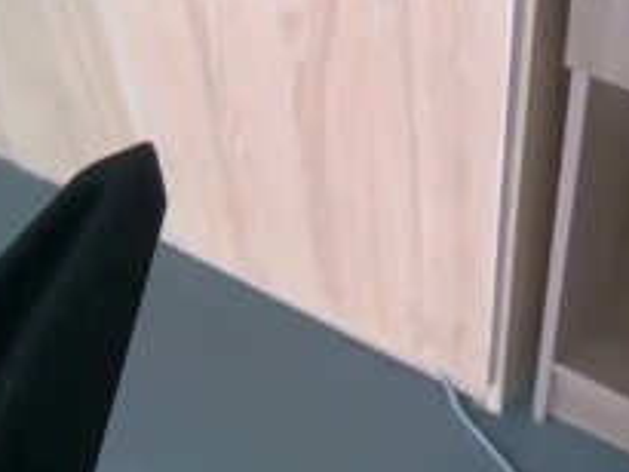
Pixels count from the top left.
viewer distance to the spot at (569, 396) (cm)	107.6
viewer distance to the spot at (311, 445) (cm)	114.9
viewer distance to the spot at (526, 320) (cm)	101.4
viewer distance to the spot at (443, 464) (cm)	111.3
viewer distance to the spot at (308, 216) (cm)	102.8
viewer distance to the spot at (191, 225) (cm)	117.0
